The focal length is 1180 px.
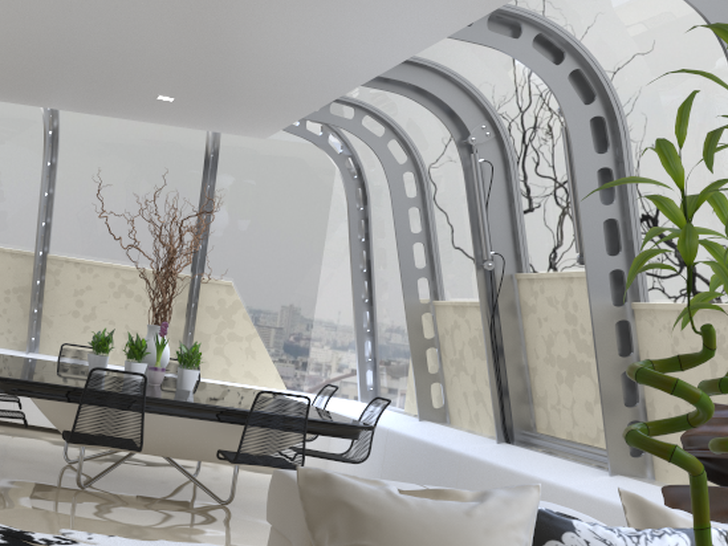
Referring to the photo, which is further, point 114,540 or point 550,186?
point 550,186

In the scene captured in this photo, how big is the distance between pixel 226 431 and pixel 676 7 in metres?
3.76

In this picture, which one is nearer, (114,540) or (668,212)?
(668,212)

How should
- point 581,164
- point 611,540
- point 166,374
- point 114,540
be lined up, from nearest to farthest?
point 611,540, point 114,540, point 581,164, point 166,374

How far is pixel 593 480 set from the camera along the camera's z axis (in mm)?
6938

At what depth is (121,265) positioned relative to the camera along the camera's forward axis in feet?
37.4

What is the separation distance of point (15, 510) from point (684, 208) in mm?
5922

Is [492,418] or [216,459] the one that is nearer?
[216,459]

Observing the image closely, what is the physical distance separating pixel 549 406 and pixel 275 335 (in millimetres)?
4149

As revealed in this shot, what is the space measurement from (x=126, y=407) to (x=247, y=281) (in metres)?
4.51

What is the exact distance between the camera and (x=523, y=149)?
322 inches

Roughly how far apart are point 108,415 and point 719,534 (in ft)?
14.4

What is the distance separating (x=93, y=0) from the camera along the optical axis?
20.8 feet

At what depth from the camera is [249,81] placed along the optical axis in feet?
25.8

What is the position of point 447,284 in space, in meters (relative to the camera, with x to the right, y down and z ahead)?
(0.68, 0.10, 9.76)

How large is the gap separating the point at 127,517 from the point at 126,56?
2960mm

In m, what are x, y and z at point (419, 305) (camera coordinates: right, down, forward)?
(0.46, 0.27, 9.91)

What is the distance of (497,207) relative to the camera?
8367mm

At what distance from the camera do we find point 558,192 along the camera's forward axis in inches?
307

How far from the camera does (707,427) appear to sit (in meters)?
4.64

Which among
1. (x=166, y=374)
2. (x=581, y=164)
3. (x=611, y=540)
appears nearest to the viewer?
(x=611, y=540)

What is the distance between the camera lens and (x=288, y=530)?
10.5ft

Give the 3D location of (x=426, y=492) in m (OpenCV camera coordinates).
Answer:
(0.15, 0.54, 2.91)
